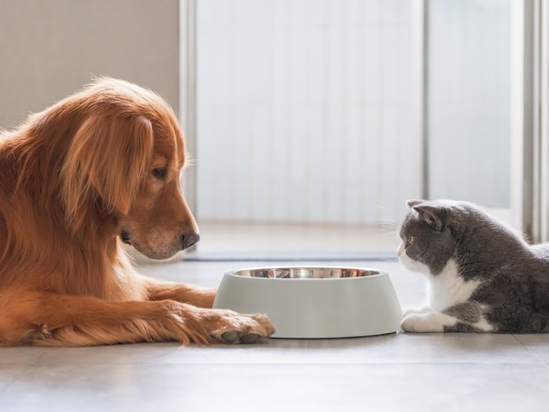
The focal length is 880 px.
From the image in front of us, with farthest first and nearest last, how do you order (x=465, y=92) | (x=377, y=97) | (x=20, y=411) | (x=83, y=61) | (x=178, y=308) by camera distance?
(x=377, y=97)
(x=465, y=92)
(x=83, y=61)
(x=178, y=308)
(x=20, y=411)

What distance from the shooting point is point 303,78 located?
622cm

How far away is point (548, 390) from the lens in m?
1.54

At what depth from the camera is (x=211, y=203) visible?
6.48m

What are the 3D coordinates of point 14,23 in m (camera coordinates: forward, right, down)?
(4.00, -1.18, -0.83)

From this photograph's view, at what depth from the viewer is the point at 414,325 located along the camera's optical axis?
2.11 m

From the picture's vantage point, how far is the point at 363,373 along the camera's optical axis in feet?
5.50

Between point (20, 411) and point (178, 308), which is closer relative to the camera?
point (20, 411)

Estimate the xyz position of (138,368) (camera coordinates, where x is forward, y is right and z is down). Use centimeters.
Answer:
(172, -27, 32)

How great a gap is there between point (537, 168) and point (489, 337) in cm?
234

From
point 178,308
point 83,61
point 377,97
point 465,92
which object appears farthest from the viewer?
point 377,97

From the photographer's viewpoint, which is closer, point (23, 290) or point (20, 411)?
point (20, 411)

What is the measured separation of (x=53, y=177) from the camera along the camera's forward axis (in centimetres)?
211

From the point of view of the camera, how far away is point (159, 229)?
2123mm

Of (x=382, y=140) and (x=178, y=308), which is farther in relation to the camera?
(x=382, y=140)

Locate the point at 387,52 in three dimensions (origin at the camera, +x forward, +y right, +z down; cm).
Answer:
(605, 78, -106)

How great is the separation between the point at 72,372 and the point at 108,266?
522 mm

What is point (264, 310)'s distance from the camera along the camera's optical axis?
2.02 meters

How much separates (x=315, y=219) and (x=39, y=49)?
2.75 meters

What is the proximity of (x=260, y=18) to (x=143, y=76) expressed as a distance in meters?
2.42

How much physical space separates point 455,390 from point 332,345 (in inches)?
18.3

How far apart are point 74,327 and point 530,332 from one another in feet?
3.52

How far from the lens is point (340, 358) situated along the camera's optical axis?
1819 mm
